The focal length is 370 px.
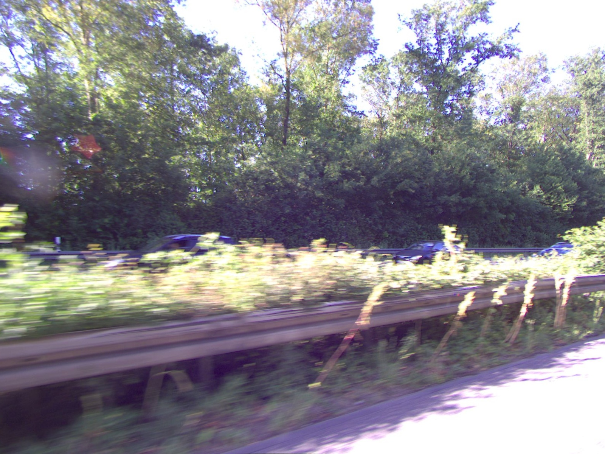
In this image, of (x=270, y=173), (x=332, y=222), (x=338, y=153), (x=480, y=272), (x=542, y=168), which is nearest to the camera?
(x=480, y=272)

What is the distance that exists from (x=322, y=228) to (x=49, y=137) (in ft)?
53.0

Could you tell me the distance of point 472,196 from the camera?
3176 centimetres

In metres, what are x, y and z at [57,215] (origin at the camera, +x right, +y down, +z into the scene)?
(-11.98, -0.53, 17.58)

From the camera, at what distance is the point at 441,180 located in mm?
30990

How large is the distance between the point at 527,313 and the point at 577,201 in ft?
144

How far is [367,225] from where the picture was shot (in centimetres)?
2782

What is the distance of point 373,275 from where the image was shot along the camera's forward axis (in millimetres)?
4571

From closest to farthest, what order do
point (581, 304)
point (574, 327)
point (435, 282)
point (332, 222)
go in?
point (435, 282)
point (574, 327)
point (581, 304)
point (332, 222)

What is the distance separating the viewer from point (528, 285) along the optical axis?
5147 mm

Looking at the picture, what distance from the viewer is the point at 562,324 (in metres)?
5.94

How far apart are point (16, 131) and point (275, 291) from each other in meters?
17.4

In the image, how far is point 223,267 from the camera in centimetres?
494

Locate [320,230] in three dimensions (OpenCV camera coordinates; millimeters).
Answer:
(1162, 233, 25168)

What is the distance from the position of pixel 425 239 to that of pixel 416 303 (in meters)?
27.9

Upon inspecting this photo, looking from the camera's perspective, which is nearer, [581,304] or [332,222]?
[581,304]

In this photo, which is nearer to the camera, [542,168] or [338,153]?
[338,153]

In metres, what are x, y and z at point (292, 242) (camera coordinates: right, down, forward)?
(-0.66, 0.98, 24.15)

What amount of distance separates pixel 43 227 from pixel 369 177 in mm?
20025

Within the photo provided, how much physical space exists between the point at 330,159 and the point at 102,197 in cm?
1518

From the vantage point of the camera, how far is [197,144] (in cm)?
2838

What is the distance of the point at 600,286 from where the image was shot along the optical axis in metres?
7.96

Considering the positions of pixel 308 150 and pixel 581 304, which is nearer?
pixel 581 304
